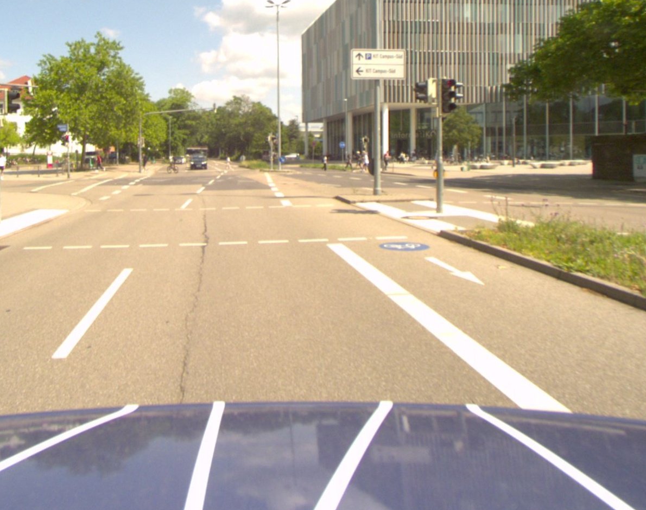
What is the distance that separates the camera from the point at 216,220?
1216 cm

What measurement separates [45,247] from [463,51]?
227 ft

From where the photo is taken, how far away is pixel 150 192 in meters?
20.7

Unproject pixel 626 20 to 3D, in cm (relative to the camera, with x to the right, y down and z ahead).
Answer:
(1112, -893, 1999)

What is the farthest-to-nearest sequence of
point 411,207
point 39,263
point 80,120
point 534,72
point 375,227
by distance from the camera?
point 80,120 > point 534,72 > point 411,207 > point 375,227 > point 39,263

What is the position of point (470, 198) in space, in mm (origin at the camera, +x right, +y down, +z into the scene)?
(4749, -2047, 18141)

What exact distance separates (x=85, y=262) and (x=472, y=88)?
69.5 meters

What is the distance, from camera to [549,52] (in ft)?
75.7

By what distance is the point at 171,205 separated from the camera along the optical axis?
16.1 metres

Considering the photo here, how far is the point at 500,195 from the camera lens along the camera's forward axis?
19599 mm

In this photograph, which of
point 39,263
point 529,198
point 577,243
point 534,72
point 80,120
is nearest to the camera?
point 39,263

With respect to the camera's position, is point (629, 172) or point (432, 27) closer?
point (629, 172)

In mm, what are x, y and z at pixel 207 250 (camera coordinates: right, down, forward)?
(-2106, -60, 8661)

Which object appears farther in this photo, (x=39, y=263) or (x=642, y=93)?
(x=642, y=93)

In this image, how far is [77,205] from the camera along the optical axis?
15775 mm

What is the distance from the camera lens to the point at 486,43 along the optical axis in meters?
68.3

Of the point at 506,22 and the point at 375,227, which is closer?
the point at 375,227

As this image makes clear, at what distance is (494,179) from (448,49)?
4303 centimetres

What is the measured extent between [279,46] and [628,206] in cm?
3061

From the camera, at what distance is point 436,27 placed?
65.9m

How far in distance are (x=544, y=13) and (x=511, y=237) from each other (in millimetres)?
73928

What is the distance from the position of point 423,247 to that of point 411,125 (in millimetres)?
70550

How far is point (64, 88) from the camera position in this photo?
123 feet
